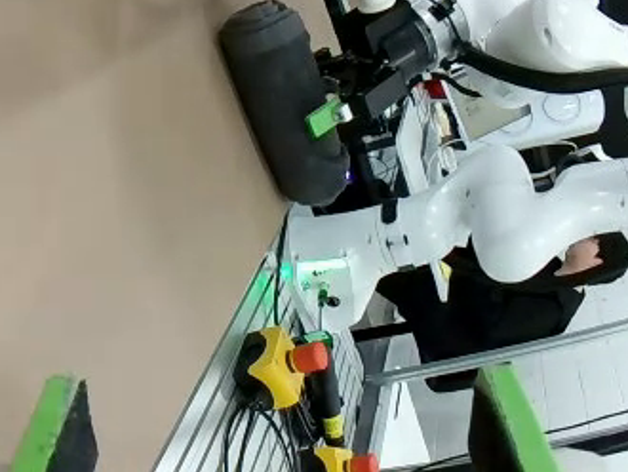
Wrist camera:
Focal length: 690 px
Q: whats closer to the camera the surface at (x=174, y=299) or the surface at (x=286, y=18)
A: The surface at (x=174, y=299) is the nearer one.
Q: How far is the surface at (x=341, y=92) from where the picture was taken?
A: I'd estimate 66.1 cm.
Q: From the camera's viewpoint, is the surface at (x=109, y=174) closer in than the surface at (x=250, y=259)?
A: yes
